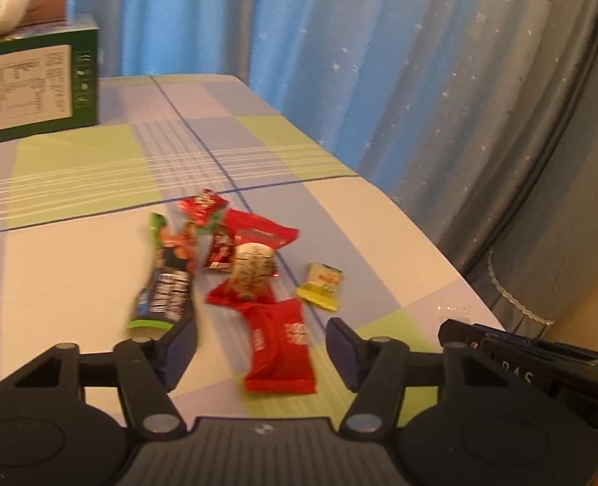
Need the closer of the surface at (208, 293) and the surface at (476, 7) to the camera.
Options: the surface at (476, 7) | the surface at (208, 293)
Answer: the surface at (208, 293)
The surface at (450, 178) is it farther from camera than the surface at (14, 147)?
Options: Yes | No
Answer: Yes
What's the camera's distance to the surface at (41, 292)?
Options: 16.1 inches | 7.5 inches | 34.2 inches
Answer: 7.5 inches
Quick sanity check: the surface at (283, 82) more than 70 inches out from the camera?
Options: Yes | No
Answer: No
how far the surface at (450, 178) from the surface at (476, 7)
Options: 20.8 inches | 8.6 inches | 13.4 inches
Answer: 20.8 inches
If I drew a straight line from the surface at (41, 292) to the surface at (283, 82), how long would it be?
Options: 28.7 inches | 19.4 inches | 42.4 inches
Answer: 28.7 inches
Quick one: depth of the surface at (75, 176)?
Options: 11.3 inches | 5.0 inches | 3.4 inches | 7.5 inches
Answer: 11.3 inches
